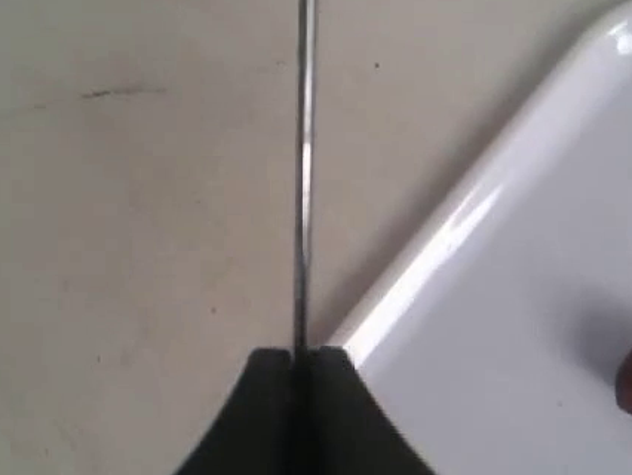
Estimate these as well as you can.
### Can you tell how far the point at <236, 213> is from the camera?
326 millimeters.

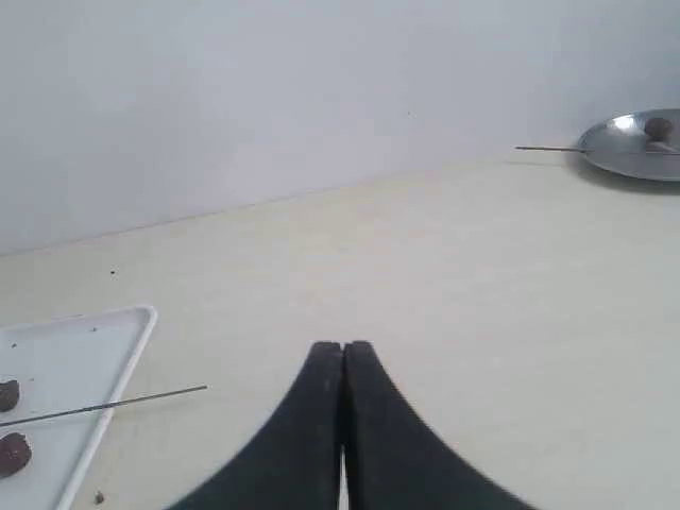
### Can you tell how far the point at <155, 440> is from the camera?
376 millimeters.

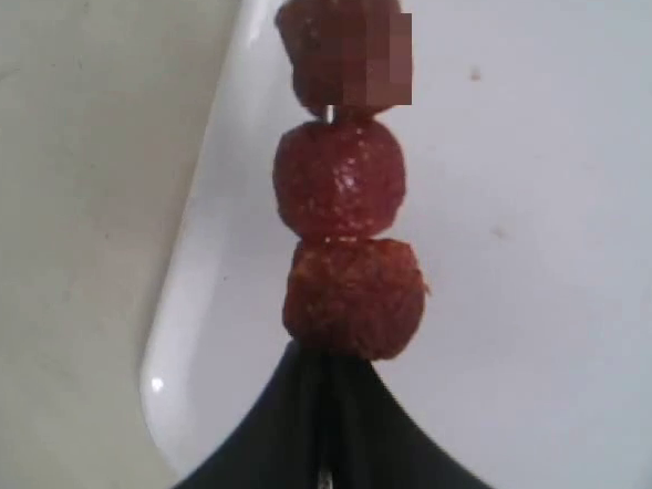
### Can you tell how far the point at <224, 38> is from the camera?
222 millimeters.

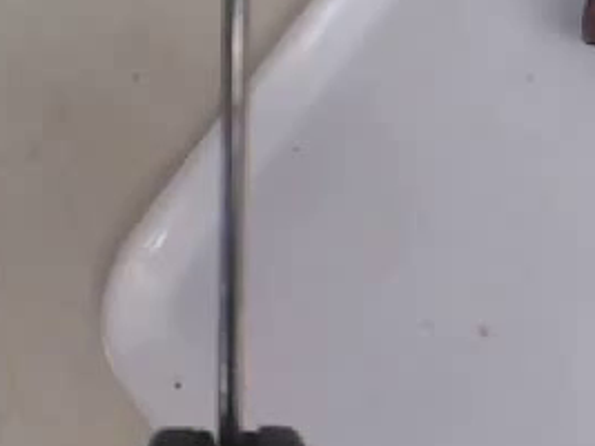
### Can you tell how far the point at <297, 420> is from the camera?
273 millimeters.

